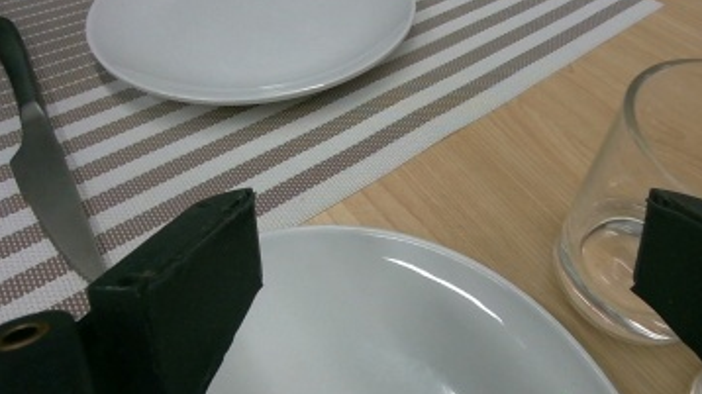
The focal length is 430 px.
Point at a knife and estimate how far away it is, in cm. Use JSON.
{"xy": [38, 163], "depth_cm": 20.3}
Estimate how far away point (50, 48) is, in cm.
26.3
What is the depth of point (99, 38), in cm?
24.3
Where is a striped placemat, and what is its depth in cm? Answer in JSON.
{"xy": [520, 10], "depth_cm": 31.5}
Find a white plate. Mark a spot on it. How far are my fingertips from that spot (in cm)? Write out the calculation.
Where the fingertips would meet: pixel (444, 203), depth ≈ 11.2 cm
White plate: pixel (230, 24), depth ≈ 27.8 cm
Ahead = object depth - fingertip depth = 27.8 - 11.2 = 16.6 cm
Right of the fingertips ≈ -12.7 cm
Down from the fingertips ≈ -10.7 cm
Straight-line distance = √(ahead² + right² + down²) = √(16.6² + (-12.7)² + (-10.7)²) = 23.5 cm
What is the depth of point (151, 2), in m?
0.285
